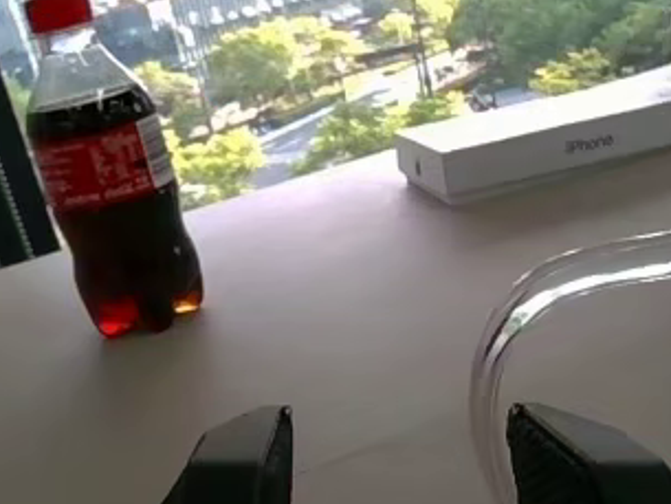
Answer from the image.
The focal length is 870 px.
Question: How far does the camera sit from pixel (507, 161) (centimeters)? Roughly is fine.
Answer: 48

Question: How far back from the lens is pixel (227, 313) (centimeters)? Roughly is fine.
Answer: 41

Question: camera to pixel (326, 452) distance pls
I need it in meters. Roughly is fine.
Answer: 0.25

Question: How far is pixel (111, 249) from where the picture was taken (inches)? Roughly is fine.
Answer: 15

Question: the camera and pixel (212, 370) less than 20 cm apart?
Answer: nope

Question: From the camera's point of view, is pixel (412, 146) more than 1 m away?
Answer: nope

